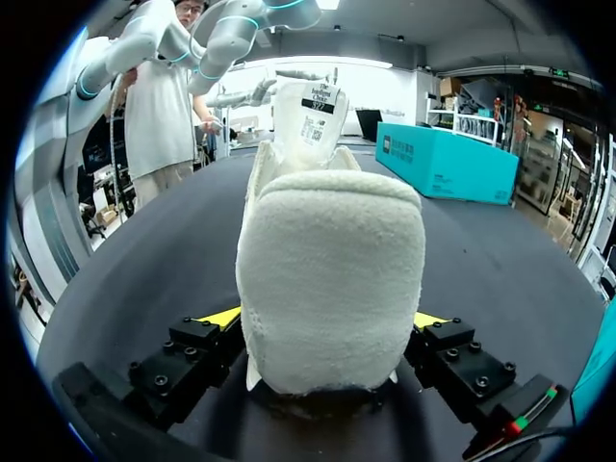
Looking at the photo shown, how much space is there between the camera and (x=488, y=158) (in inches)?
12.34

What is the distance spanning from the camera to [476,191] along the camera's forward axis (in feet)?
1.181

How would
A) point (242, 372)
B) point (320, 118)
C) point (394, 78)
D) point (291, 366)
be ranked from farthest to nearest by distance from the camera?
point (394, 78) → point (320, 118) → point (242, 372) → point (291, 366)

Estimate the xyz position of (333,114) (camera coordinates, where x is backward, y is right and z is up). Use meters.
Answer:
(-0.142, 0.008, 0.099)

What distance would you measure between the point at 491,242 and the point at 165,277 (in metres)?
0.438

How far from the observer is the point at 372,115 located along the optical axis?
3.841 ft

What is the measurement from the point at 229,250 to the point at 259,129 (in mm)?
4564

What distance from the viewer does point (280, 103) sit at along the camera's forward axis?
145 millimetres

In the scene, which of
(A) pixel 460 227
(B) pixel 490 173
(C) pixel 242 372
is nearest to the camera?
(C) pixel 242 372

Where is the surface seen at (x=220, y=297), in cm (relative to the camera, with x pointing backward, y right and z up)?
(-15.6, -9.0, -5.4)

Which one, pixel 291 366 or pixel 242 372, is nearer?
pixel 291 366

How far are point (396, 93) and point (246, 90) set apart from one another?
3.890m

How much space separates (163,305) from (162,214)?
0.864 ft

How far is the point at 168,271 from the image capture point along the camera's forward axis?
0.177 m

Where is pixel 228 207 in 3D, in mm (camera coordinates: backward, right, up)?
(-317, -162, 51)

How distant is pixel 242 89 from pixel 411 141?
175.9 cm

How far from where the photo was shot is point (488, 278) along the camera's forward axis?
0.557 ft

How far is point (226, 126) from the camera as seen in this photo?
171.8 cm

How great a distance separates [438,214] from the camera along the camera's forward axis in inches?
12.02

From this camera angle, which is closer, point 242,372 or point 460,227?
point 242,372

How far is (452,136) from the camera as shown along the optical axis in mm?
294

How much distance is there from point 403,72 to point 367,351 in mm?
5537

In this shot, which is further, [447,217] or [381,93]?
[381,93]
